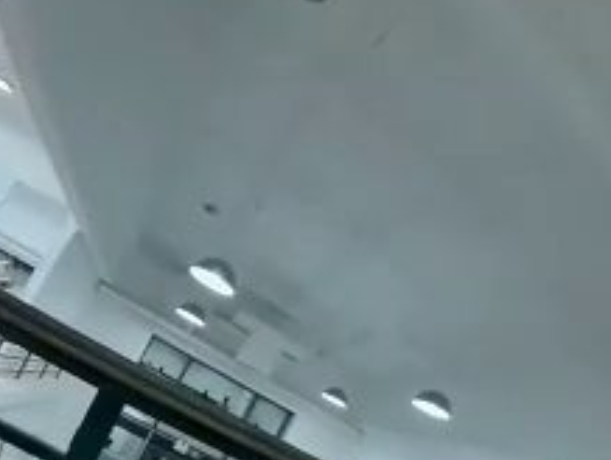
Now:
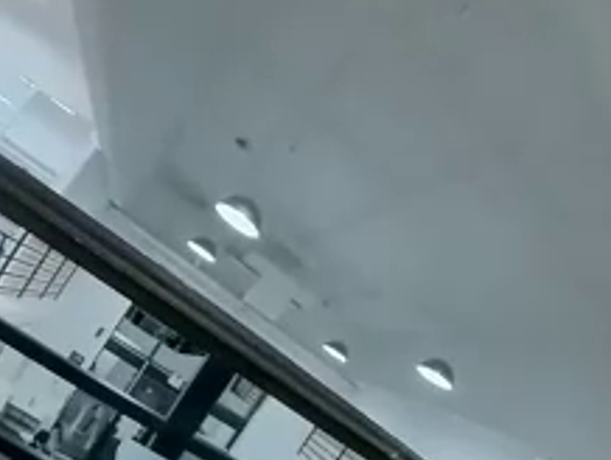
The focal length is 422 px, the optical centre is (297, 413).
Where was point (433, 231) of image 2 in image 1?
[401, 264]
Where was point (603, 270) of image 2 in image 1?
[574, 271]
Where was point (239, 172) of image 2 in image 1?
[213, 236]
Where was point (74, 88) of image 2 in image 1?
[46, 175]
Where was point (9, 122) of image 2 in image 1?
out of view
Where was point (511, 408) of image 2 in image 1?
[514, 428]
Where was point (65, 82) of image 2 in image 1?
[39, 170]
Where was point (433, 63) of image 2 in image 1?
[367, 101]
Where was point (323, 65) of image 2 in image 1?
[269, 122]
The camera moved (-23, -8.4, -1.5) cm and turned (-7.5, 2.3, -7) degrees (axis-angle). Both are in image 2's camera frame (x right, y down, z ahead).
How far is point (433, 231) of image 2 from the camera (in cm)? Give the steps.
Match in image 1: (401, 264)
Lens distortion: too large to triangulate
Depth by eye ~ 361.5 cm
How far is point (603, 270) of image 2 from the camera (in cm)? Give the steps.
Match in image 1: (574, 271)
Lens distortion: too large to triangulate
Depth by eye ~ 280.2 cm
